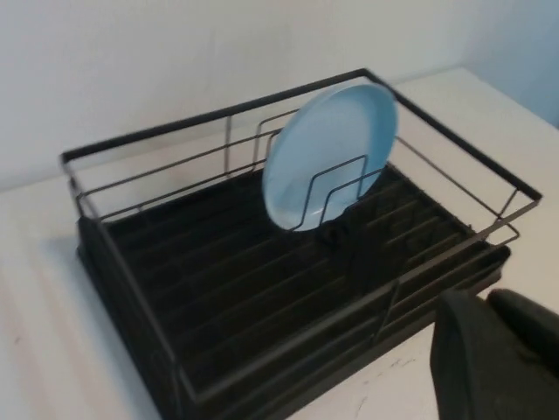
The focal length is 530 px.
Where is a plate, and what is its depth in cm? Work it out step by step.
Position in the image: (327, 157)
Endpoints: (268, 215), (390, 92)
Span in the image = sqrt((390 - 268)^2 + (215 - 92)^2) = 173 px
Actual span: about 17.8 cm
Depth = focal length * actual span / span in the image = 530 * 17.8 / 173 = 54.5 cm
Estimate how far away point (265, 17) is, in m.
0.677
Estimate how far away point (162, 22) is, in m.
0.609
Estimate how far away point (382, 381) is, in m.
0.510
